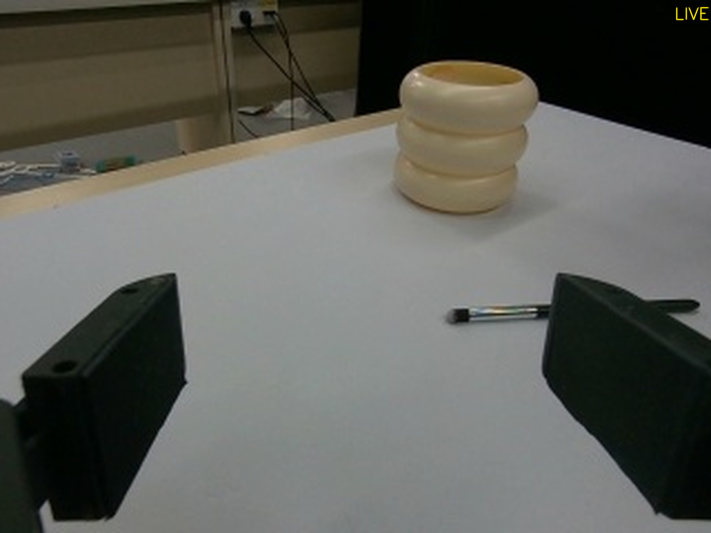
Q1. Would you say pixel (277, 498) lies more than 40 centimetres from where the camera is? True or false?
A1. False.

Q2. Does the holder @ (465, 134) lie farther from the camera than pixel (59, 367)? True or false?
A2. True.

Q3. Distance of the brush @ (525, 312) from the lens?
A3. ~29.3 centimetres.

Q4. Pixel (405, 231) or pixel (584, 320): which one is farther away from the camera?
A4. Pixel (405, 231).

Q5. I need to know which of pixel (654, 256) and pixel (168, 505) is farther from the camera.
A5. Pixel (654, 256).

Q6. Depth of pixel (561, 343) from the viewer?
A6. ~10.3 centimetres.

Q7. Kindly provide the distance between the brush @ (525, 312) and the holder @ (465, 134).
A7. ~14.0 centimetres.

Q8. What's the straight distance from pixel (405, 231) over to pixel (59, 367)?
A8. ~32.1 centimetres.

